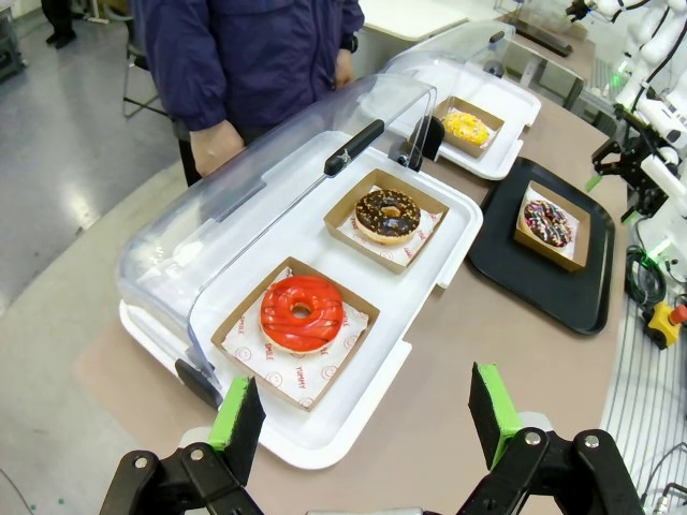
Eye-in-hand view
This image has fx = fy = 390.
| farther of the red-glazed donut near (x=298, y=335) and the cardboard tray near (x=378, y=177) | The cardboard tray |
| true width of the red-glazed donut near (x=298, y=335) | 0.092 m |
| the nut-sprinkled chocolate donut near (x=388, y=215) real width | 0.093 m |
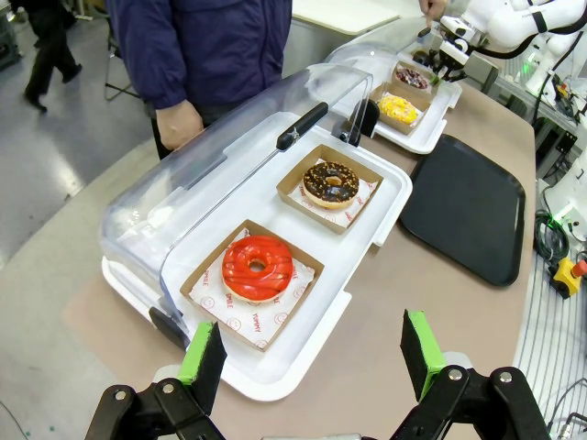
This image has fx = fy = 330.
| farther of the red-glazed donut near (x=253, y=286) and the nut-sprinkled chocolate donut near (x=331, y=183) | The nut-sprinkled chocolate donut |
